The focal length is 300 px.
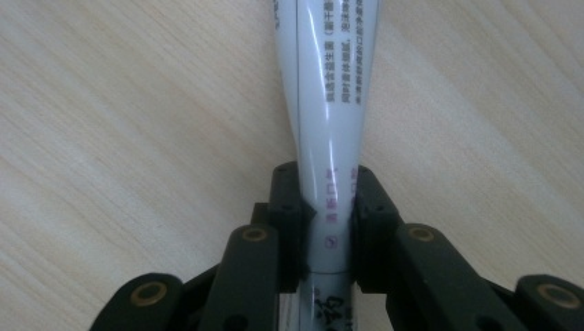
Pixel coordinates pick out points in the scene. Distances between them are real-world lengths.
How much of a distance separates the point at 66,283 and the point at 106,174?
4.8cm

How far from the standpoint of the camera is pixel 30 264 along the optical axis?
0.386 feet

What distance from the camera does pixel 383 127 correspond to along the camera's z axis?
11.4cm

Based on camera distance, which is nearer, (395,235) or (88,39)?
(395,235)

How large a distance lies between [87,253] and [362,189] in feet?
0.362

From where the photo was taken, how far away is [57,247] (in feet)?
0.385

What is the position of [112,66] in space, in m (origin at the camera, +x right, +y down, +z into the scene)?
(-0.066, -0.036, 0.110)

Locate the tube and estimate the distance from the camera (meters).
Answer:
[328,88], 0.075 meters

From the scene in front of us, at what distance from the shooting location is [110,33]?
0.109 m

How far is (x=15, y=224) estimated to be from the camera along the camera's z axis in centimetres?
11.6

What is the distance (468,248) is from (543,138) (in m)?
0.051

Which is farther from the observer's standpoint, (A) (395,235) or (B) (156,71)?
(B) (156,71)

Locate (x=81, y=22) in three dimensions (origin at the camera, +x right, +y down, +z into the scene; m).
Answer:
(-0.076, -0.052, 0.108)

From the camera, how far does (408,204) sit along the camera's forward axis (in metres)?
0.118

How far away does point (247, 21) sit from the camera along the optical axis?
109 millimetres

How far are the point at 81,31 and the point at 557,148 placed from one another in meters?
0.185

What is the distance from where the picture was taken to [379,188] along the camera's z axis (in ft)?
0.270
